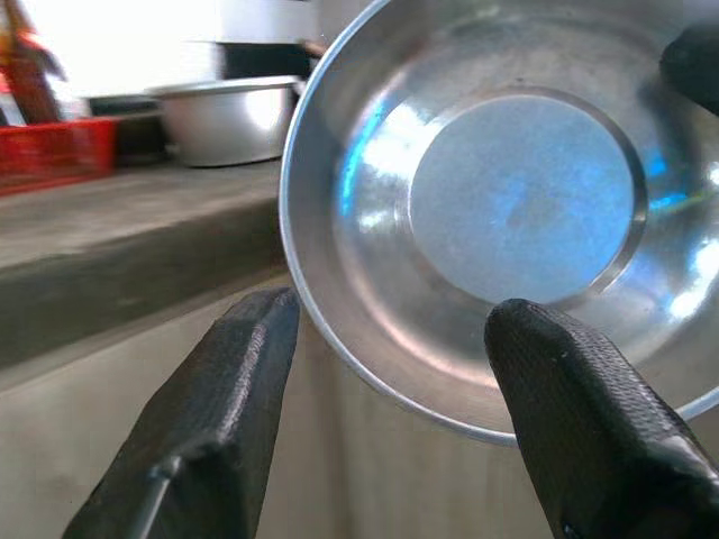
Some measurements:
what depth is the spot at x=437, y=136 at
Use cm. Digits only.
19.6
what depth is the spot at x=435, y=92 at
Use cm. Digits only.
19.4
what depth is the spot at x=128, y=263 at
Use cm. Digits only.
41.2
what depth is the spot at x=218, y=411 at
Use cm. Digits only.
6.0
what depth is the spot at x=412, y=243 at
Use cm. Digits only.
19.8
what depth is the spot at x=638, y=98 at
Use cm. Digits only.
16.7
